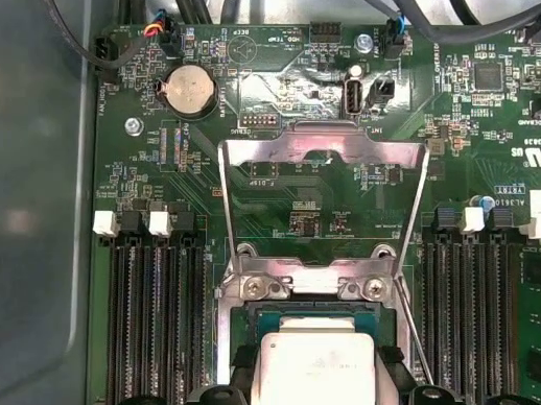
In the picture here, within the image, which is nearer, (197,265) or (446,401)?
(446,401)

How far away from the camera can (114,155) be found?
0.569ft

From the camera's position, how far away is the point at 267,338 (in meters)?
0.157

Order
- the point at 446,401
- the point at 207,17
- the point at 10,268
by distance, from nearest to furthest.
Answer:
1. the point at 446,401
2. the point at 10,268
3. the point at 207,17

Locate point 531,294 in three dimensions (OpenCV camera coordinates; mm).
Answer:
(95, 34, 145)

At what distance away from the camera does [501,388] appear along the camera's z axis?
0.154 metres

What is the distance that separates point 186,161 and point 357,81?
7.5cm

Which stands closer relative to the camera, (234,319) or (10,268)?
(10,268)

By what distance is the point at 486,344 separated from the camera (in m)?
0.156

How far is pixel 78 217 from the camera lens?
0.166 metres

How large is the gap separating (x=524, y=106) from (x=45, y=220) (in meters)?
0.189

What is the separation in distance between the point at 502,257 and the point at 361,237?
0.180 ft

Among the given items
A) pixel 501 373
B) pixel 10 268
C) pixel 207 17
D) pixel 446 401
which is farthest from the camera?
pixel 207 17

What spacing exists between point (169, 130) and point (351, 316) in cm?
10.4

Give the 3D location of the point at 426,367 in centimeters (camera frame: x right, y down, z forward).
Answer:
(6.1, 6.5, 15.8)

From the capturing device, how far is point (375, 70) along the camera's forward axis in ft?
0.556

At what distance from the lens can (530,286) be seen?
146 mm

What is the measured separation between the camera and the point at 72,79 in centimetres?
16.3

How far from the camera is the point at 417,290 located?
0.528ft

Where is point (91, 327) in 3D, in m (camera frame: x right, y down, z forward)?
(-0.071, 0.049, 0.167)

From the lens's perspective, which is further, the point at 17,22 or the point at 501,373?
the point at 501,373

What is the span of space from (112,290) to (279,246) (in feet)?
0.223

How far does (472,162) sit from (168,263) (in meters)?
0.129
